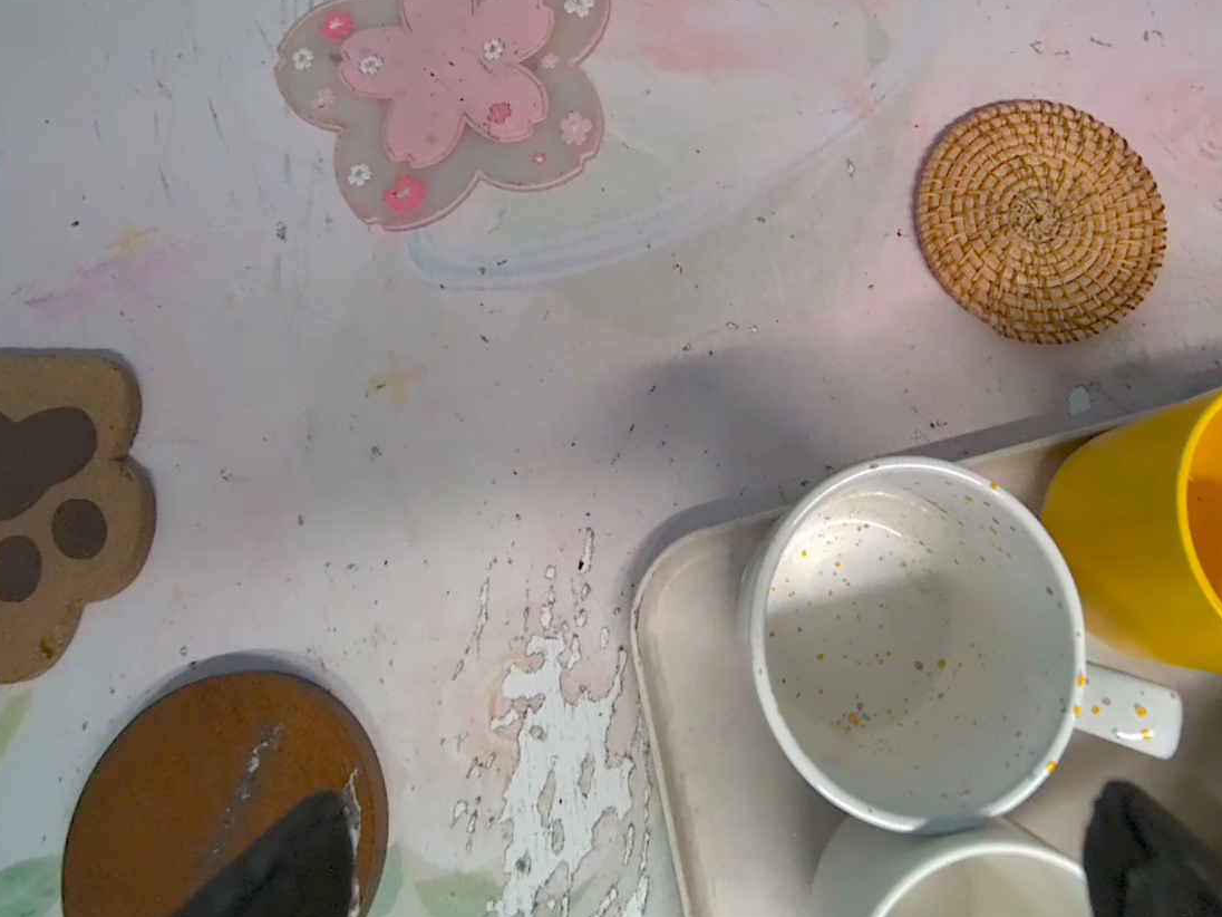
Operator: Which side of the image would the scraped brown disc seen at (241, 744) move toward on its way to the tan paw coaster seen at (2, 530), the left or the right?
(A) right
(B) left
Robot: (B)
Operator: Is the rattan coaster seen at (1036, 204) under 0.23 meters wide?
(A) No
(B) Yes
Robot: (B)
Operator: In relation to the pink flower coaster seen at (434, 69), is the rattan coaster seen at (1036, 204) right or left in the image?
(A) right
(B) left
Robot: (A)
Operator: To bring the scraped brown disc over to the tan paw coaster seen at (2, 530), does the robot need to move it down or up in the image?
(A) down
(B) up
Robot: (B)
Operator: On the screen, to get to the tan paw coaster seen at (2, 530), which vertical direction does the rattan coaster seen at (1036, 204) need to take?
(A) up
(B) down
Robot: (B)
Operator: Image-space vertical direction needed to move the pink flower coaster seen at (434, 69) onto the tan paw coaster seen at (2, 530): up or down?
(A) up
(B) down
Robot: (B)
